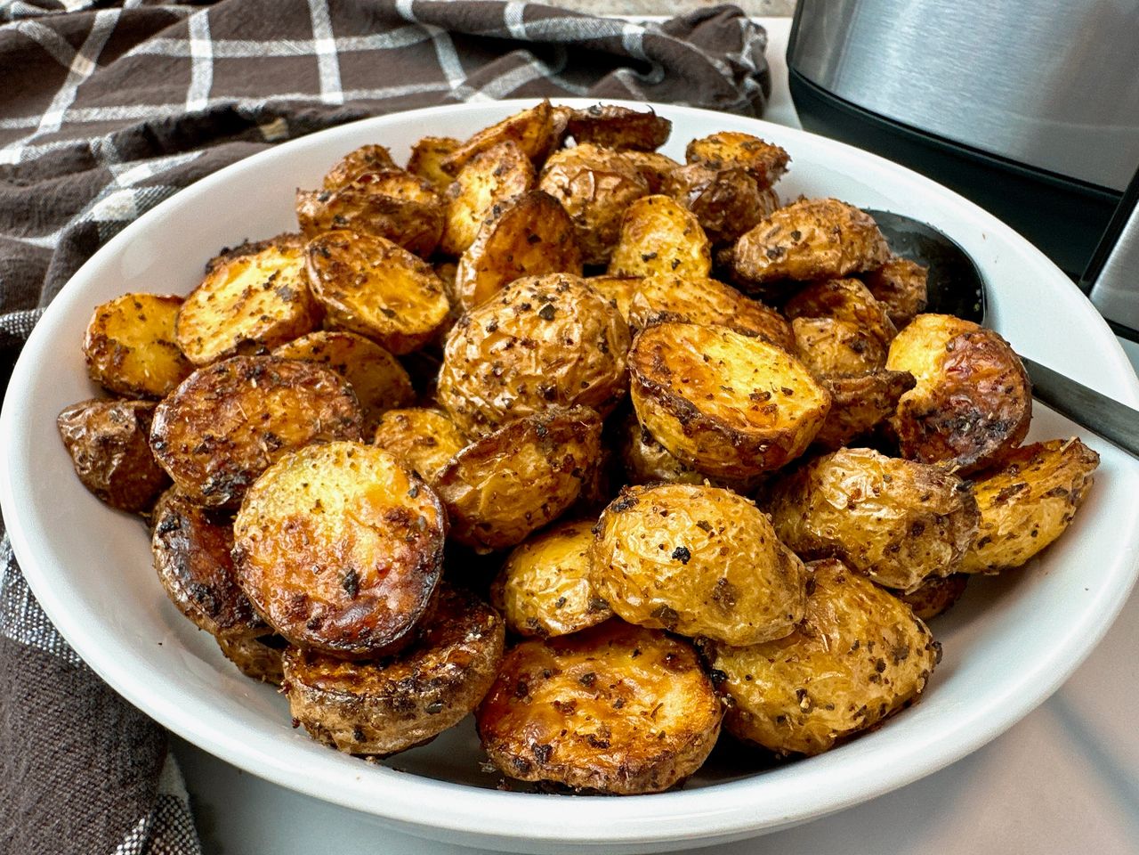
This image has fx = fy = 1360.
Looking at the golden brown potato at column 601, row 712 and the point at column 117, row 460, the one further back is the point at column 117, row 460.
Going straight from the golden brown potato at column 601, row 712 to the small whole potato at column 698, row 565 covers 3.5 cm.
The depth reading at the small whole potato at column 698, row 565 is 25.3 cm.
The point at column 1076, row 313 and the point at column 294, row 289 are 19.7 cm apart.
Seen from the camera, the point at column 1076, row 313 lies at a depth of 34.1 cm.
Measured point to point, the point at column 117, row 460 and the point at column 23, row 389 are 3.2 cm apart.
